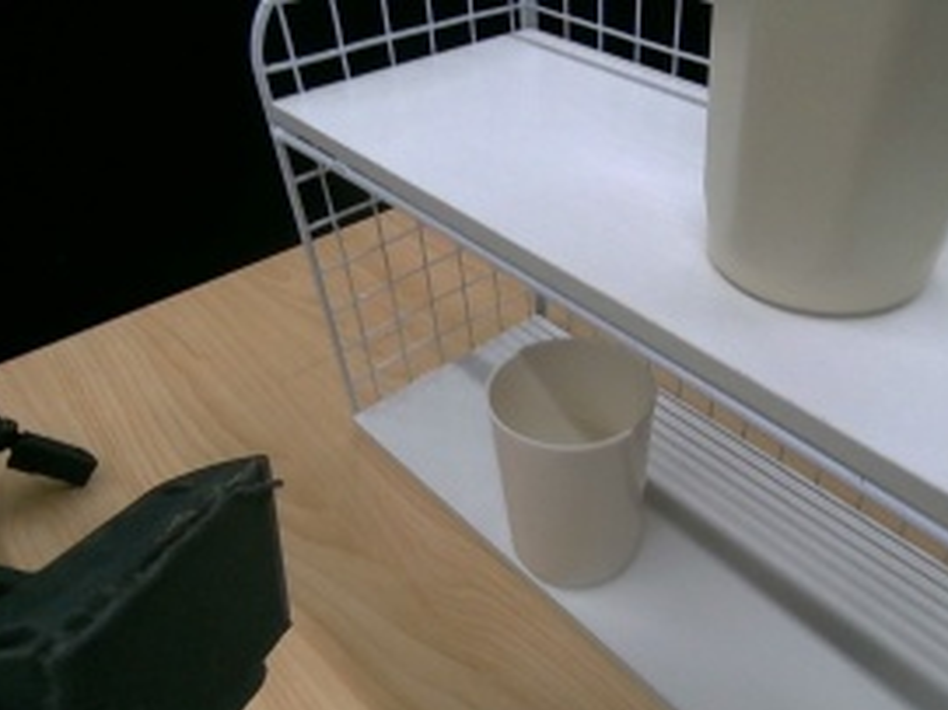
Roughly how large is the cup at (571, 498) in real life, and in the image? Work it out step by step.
Actual size ≈ 11.5 cm
Edge pixels: (571, 341), (571, 585)
Apparent size = 585 - 341 = 244 px
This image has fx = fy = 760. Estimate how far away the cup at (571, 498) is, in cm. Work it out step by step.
Distance from the camera = focal length × actual size / apparent size = 760 × 11.5 / 244 = 35.8 cm
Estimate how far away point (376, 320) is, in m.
0.557
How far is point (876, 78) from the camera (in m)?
0.166
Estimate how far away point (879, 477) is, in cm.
18.4
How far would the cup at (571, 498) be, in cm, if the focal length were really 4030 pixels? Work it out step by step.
Distance from the camera = focal length × actual size / apparent size = 4030 × 11.5 / 244 = 189.9 cm
